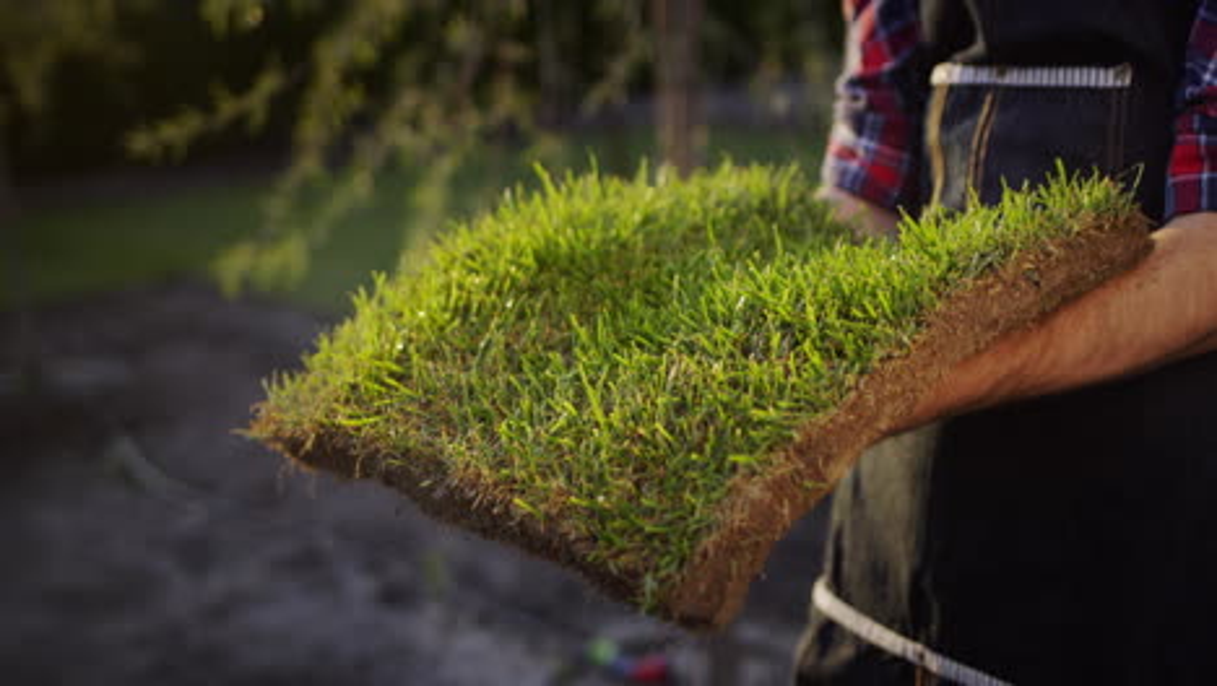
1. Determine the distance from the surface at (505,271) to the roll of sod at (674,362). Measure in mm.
About 191 mm apart.
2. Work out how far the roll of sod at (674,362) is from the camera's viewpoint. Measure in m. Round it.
Approximately 0.95 m.
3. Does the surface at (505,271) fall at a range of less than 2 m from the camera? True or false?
true
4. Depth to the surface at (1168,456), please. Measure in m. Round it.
1.04 m or so.
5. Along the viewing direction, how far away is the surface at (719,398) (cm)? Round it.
I'd estimate 92 cm.
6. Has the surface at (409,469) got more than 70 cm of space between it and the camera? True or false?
true
